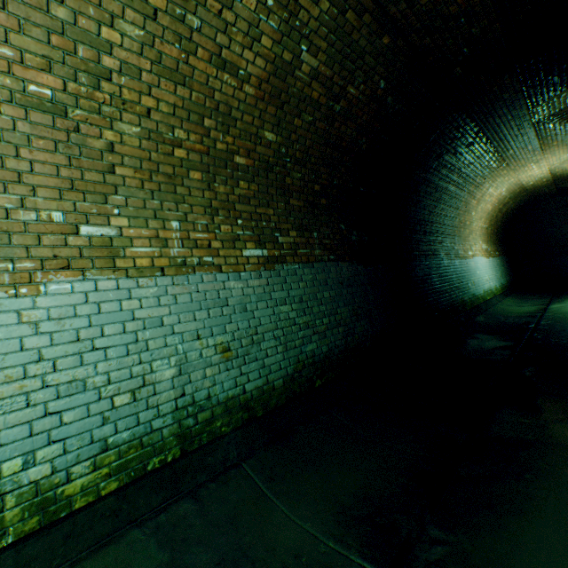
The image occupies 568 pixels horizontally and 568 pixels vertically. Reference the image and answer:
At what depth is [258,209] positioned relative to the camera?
3625 millimetres

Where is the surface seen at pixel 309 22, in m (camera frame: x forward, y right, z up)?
(3.08, 0.27, 2.84)

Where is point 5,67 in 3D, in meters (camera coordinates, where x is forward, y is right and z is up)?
(1.97, -1.93, 1.50)

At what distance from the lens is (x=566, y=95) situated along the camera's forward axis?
595 cm

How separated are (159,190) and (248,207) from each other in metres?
1.08

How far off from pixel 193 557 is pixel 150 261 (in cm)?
221

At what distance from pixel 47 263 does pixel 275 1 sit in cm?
318

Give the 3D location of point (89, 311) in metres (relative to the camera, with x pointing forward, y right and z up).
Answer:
(2.21, -1.52, -0.21)

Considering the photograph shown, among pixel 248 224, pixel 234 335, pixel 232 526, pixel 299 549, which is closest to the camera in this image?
pixel 299 549

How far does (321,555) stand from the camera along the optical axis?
1.78 metres

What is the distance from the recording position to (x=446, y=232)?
8.84m

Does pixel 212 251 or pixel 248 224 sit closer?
pixel 212 251

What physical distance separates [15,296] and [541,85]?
27.4ft

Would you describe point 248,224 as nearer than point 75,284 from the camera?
No

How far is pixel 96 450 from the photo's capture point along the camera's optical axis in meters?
2.04

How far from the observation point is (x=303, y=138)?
397 centimetres

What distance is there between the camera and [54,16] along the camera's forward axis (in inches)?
80.4

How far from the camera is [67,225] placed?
223 cm

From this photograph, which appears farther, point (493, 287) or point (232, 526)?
point (493, 287)

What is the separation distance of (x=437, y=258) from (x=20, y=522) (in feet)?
28.8

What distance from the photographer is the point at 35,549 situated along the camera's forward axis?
1.67 metres

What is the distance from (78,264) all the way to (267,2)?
3.01m

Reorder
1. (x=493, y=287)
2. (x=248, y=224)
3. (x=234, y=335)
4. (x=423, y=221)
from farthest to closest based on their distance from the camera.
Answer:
1. (x=493, y=287)
2. (x=423, y=221)
3. (x=248, y=224)
4. (x=234, y=335)
